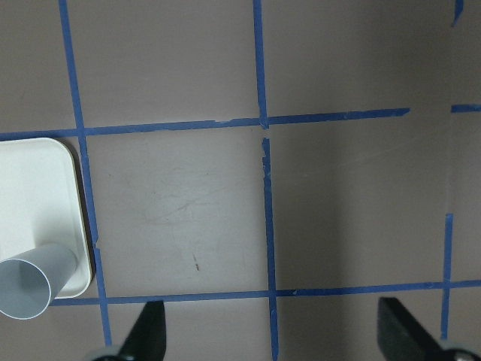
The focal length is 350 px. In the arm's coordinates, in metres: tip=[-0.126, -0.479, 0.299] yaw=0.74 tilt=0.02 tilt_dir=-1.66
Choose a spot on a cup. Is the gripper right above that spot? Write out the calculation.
Cup: at (22, 295)
Where the gripper would land: (257, 195)
Error right in the picture: about -0.299 m
Error up in the picture: about -0.113 m
Picture right, in the arm's axes = (cos(yaw), sin(yaw)) = (cos(0.74), sin(0.74)) = (0.738, 0.674)
Picture up, in the arm's axes = (-sin(yaw), cos(yaw)) = (-0.674, 0.738)
Move = error right * picture right + error up * picture up = -0.299 * (0.738, 0.674) + (-0.113) * (-0.674, 0.738) = (-0.144, -0.285) m
Target = tip + move = (-0.126, -0.479) + (-0.144, -0.285) = (-0.270, -0.764) m
Length of the move = sqrt((-0.144)^2 + (-0.285)^2) = 0.319 m
Lined up (within 0.02 m)? 0.319 >= 0.02, so no
